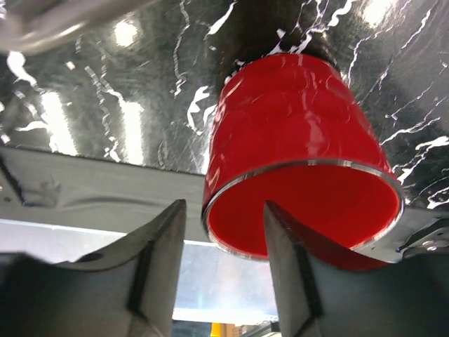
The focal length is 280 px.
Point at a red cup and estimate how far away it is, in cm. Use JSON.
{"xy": [295, 144], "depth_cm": 9.9}
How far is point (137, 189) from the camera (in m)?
0.248
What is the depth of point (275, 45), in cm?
14.9
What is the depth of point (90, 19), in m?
0.139
